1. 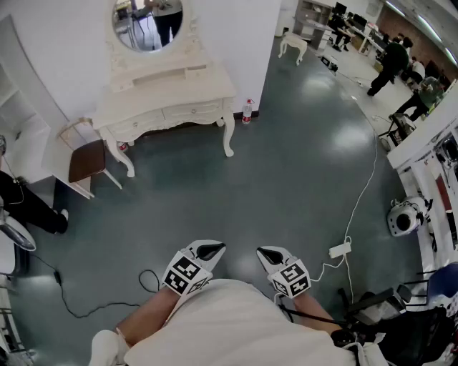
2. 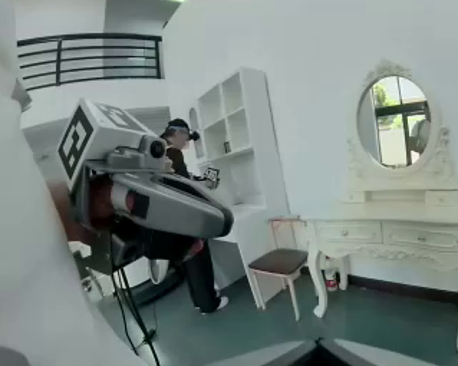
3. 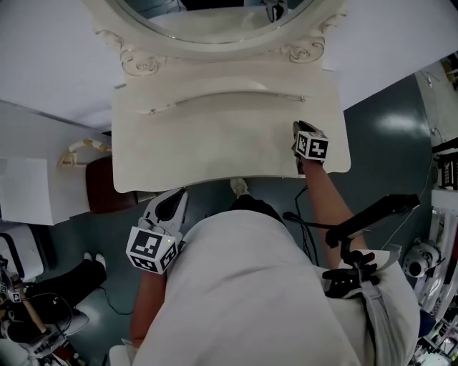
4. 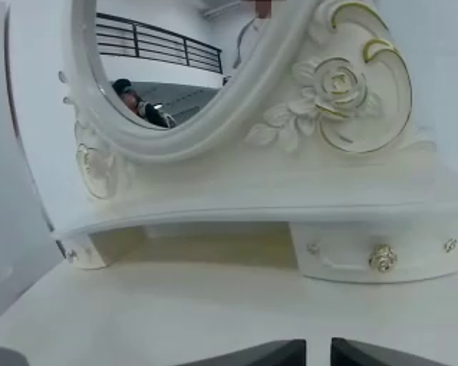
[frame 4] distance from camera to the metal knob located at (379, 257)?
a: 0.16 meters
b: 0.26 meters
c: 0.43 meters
a: 0.16 meters
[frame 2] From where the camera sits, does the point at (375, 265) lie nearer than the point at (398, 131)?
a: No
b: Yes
a: No
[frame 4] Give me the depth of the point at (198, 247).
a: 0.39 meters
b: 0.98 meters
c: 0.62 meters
a: 0.39 meters
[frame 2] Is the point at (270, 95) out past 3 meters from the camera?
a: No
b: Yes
a: No
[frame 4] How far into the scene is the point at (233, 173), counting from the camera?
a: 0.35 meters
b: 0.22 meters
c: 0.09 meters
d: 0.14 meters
a: 0.35 meters
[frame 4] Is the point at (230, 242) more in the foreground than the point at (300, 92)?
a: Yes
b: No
b: No
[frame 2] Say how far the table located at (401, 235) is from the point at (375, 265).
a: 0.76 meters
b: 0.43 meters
a: 0.76 meters
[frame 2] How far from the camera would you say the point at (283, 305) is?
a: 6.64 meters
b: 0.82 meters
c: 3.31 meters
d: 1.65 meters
d: 1.65 meters
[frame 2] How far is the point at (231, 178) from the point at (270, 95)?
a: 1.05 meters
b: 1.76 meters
a: 1.05 meters
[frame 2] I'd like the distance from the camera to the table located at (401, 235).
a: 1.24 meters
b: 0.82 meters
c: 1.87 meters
b: 0.82 meters
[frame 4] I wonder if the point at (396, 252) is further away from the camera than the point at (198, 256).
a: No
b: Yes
a: No
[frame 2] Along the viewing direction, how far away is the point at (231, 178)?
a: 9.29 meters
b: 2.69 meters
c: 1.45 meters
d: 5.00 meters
b: 2.69 meters
